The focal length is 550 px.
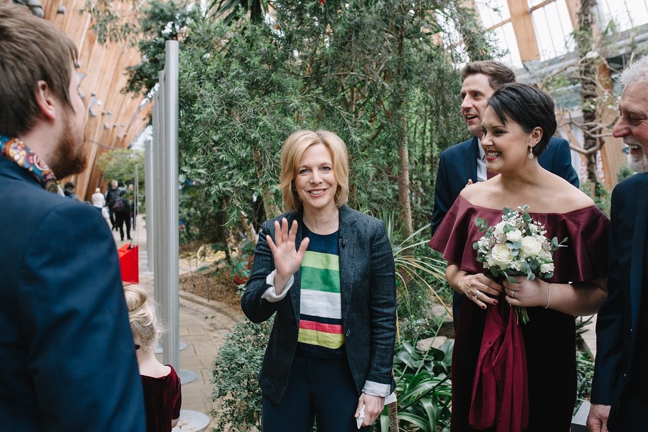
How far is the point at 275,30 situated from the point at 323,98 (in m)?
0.87

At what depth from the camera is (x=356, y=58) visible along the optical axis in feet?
15.2

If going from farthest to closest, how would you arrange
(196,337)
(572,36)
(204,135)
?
(572,36) > (196,337) > (204,135)

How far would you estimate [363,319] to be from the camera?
2.29m

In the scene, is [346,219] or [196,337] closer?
[346,219]

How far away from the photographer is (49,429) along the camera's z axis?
1015 millimetres

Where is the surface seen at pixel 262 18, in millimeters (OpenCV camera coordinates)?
(-668, -2157, 6043)

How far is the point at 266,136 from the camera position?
14.4 ft

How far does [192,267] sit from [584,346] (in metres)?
8.39

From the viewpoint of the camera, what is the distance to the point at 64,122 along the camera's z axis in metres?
1.14

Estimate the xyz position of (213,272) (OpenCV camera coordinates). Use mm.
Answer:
(-1841, 940, 9227)

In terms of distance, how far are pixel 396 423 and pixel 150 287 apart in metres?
7.77

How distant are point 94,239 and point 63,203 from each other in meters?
0.09

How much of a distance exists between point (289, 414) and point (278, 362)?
0.71 ft

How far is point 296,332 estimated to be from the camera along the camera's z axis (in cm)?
224

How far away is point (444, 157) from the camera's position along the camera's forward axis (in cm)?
296

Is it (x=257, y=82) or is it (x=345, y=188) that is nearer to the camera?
(x=345, y=188)

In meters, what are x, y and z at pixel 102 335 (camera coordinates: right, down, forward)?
(-0.42, 0.22, 1.04)

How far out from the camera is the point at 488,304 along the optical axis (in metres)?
2.15

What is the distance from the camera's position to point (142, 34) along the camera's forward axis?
1042cm

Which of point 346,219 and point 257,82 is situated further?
point 257,82

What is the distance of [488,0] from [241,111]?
2.74m

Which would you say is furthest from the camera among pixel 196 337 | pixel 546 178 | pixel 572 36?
pixel 572 36
